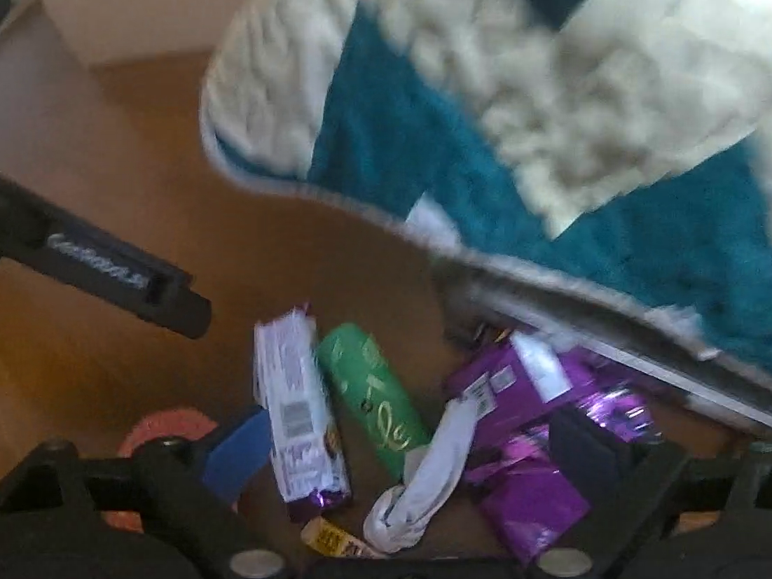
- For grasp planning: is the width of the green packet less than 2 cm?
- no
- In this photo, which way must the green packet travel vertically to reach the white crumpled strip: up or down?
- down
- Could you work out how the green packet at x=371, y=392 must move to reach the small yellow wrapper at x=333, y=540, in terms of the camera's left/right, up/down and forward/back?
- left 3.1 cm; down 12.0 cm; back 2.4 cm
